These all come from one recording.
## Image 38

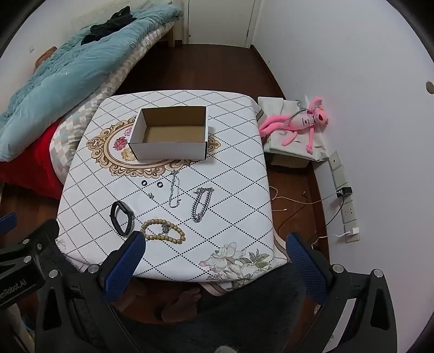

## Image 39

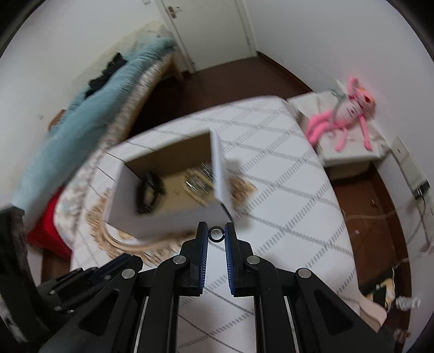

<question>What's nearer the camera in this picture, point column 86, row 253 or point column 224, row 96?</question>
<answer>point column 86, row 253</answer>
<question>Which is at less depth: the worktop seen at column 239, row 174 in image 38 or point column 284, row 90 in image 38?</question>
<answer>the worktop seen at column 239, row 174 in image 38</answer>
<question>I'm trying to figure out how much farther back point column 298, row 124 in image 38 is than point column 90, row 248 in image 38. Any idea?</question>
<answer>approx. 490 mm</answer>
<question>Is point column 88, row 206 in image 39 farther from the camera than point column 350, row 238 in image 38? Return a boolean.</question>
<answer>false</answer>
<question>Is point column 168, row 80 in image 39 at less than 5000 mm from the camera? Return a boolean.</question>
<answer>true</answer>
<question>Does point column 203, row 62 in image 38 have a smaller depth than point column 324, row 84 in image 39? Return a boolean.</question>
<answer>false</answer>
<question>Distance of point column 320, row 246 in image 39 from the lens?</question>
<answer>approx. 168 mm</answer>
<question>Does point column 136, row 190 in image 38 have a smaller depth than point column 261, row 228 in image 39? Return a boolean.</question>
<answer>false</answer>
